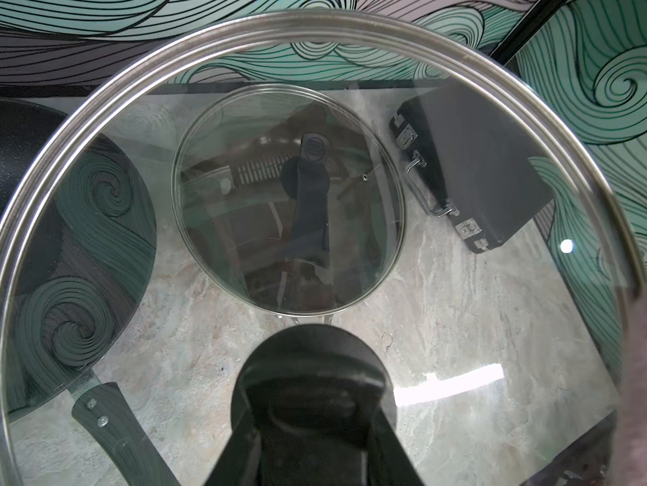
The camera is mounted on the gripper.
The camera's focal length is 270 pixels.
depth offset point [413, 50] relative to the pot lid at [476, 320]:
-14.1 inches.
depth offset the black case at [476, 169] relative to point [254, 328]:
6.1 inches.
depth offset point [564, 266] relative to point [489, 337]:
4.8 inches.
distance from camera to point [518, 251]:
22.8 inches.
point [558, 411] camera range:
19.2 inches.
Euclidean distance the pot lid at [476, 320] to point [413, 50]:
18.8 inches.
